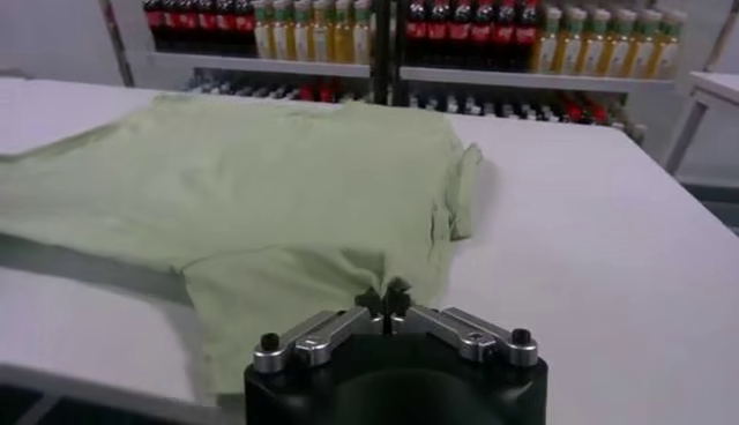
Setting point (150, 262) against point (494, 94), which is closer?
point (150, 262)

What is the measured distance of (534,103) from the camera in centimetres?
150.2

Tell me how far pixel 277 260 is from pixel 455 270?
15.4 centimetres

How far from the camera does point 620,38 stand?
3.928 ft

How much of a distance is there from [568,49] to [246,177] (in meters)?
1.21

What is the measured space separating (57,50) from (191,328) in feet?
9.08

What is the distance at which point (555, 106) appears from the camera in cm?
144.4

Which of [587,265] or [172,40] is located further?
[172,40]

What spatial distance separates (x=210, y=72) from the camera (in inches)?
67.95

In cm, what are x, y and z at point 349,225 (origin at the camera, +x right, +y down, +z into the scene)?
(-2.3, 0.8, 36.1)

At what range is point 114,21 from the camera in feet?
4.47

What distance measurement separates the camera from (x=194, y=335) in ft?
0.89

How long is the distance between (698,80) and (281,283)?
4.297ft

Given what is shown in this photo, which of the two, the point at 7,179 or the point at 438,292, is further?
the point at 7,179

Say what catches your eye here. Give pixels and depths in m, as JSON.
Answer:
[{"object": "sleeve", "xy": [463, 191], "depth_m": 0.408}]

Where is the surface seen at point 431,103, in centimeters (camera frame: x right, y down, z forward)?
(22.3, -44.0, 148.3)

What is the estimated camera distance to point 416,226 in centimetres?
35.8

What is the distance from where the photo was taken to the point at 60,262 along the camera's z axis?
0.33m
